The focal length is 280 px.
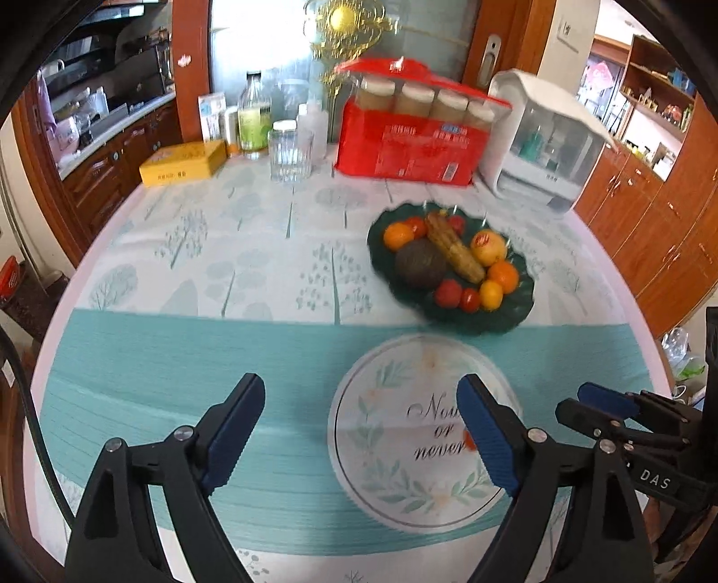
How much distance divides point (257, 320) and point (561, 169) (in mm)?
655

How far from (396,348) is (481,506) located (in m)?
0.188

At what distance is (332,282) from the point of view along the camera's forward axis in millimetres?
325

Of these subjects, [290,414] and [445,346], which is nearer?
[290,414]

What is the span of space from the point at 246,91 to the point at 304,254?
1.306ft

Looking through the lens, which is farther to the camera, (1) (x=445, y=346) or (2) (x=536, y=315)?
(2) (x=536, y=315)

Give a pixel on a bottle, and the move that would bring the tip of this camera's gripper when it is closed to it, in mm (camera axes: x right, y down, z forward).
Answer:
[254,116], offset (-205, -410, 301)

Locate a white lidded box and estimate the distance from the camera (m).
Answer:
(545, 147), 0.412 m

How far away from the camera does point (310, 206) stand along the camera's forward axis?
41.2 cm

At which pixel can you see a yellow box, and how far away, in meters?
(183, 164), 0.412 meters

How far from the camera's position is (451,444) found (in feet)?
0.742

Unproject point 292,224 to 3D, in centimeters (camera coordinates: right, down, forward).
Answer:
(-9.4, -11.4, 38.0)

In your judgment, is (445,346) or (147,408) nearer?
(147,408)

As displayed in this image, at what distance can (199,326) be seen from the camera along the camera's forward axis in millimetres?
267

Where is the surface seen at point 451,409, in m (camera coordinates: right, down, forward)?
(0.093, 0.104, 0.248)

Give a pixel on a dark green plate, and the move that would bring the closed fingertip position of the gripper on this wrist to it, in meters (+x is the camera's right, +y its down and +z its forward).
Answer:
(493, 325), offset (0.159, -0.010, 0.164)

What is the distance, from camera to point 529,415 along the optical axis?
24.7 cm

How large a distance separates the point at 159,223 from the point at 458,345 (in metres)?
0.485

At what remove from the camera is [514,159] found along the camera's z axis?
0.432m

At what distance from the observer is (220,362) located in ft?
0.811

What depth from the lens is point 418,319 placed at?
1.008 ft

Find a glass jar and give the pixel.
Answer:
[289, 152]
